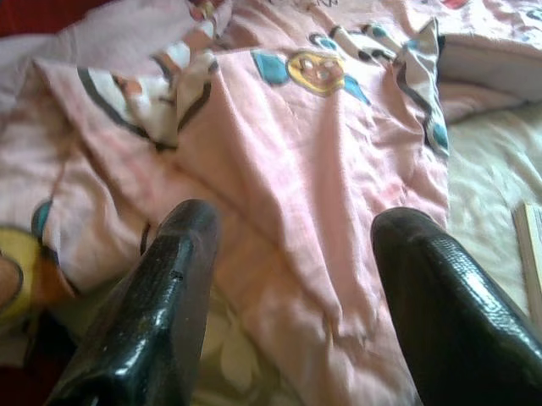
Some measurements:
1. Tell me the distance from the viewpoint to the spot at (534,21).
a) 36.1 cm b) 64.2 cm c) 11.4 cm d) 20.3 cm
b
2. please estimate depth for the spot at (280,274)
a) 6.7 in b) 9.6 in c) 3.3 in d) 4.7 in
b
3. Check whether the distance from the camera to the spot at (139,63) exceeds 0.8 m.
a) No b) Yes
a
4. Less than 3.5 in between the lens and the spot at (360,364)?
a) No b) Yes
a
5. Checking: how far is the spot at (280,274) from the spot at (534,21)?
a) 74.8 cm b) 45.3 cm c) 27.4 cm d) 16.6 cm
a
